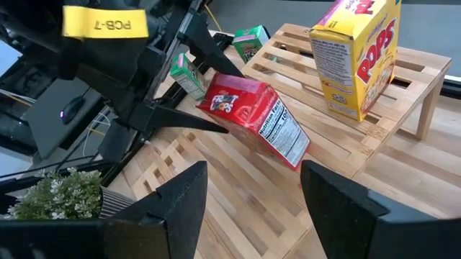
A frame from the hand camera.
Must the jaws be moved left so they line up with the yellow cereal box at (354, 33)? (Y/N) N
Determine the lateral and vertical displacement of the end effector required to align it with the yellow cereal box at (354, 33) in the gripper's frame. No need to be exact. right: 8 cm and up: 6 cm
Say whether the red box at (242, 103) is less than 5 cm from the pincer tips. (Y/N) N
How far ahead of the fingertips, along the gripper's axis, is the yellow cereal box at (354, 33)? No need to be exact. around 10 cm
